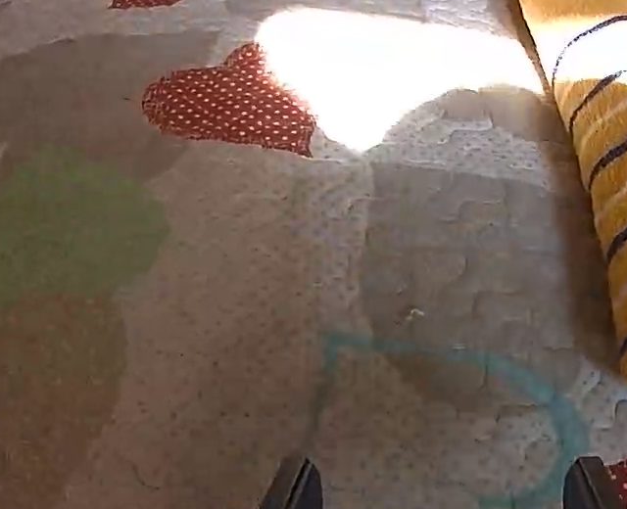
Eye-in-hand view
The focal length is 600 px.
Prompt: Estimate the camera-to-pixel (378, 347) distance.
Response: Estimated at 19.9 centimeters.

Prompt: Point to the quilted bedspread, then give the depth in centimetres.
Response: (154, 283), 21.4 centimeters

